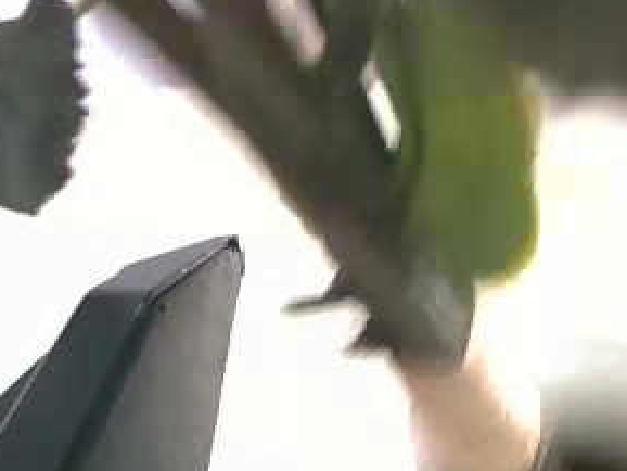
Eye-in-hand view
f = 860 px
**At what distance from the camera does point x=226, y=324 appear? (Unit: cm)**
Approx. 10.5 centimeters

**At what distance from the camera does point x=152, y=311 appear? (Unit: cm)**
Approx. 8.2 centimeters

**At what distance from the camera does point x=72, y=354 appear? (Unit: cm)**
Approx. 7.7 centimeters

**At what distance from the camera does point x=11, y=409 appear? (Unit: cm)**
Approx. 7.3 centimeters

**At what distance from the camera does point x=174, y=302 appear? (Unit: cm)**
Approx. 8.7 centimeters

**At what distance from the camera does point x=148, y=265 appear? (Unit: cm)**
Approx. 9.6 centimeters

